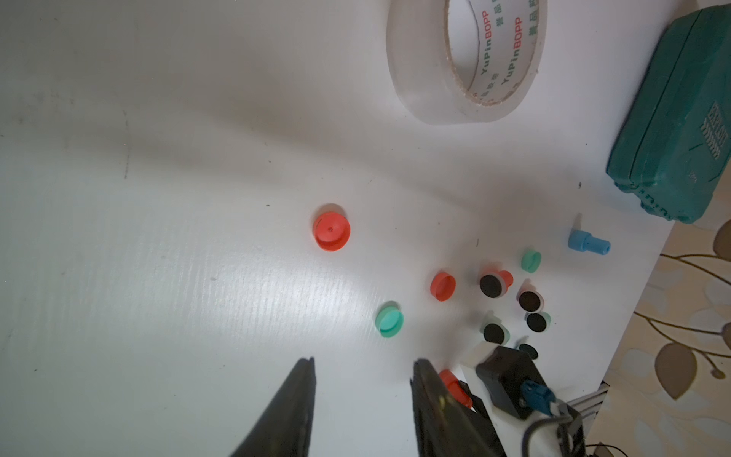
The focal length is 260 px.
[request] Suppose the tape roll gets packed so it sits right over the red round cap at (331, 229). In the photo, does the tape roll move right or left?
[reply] left
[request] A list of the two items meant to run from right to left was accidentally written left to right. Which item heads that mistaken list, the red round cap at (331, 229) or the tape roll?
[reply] the red round cap
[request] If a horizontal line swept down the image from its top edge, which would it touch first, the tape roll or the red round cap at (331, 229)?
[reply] the tape roll
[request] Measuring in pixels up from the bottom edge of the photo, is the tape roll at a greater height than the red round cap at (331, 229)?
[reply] yes
